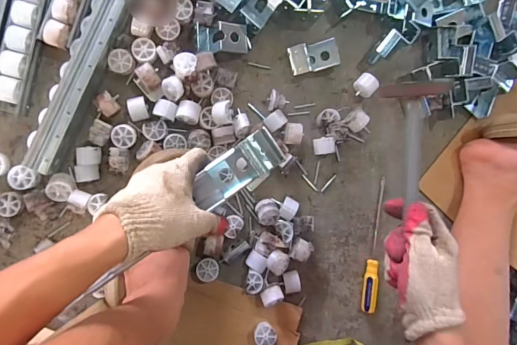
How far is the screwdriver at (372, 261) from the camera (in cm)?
61.6
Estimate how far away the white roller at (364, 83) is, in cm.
61.5
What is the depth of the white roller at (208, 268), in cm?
57.5
